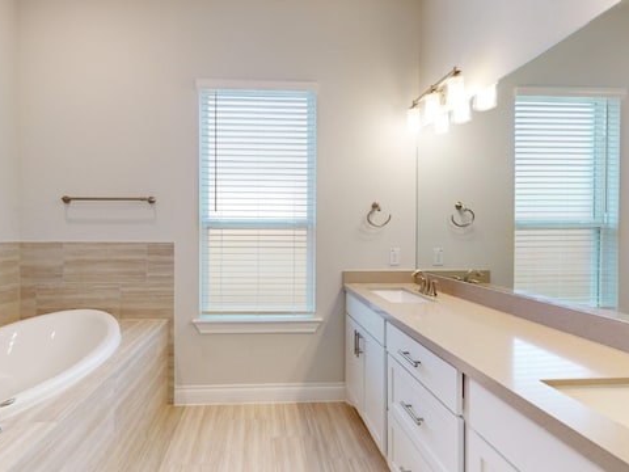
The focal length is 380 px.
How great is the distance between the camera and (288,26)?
264 centimetres

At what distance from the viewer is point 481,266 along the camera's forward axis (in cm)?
220

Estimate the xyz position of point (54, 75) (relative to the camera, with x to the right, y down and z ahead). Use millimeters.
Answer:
(-1768, -1090, 2407)

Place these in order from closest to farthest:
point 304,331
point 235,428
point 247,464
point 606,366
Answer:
1. point 606,366
2. point 247,464
3. point 235,428
4. point 304,331

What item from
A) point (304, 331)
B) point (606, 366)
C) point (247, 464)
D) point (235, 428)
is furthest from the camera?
point (304, 331)

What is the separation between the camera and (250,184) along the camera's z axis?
2617 millimetres

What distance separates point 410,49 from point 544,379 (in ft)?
7.92

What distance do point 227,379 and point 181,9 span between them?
2571mm

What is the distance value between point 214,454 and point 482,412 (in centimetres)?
150

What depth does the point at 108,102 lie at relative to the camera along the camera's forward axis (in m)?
2.46

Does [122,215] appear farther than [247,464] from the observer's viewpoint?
Yes

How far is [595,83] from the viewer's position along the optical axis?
1.47 meters

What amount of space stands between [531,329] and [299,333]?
58.2 inches

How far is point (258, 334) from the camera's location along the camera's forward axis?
8.64 feet

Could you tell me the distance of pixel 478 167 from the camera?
2.21 metres

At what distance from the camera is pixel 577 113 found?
1.55 metres

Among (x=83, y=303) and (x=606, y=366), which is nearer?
(x=606, y=366)

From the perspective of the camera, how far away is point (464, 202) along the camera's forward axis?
7.73 feet

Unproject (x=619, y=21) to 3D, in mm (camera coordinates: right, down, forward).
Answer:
(1020, -725, 1405)

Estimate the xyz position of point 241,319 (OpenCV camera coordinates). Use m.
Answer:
(-0.51, 0.58, 2.60)

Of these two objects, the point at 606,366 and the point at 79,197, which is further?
the point at 79,197

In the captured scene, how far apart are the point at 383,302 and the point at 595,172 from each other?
42.7 inches

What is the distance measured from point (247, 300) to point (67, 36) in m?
2.18
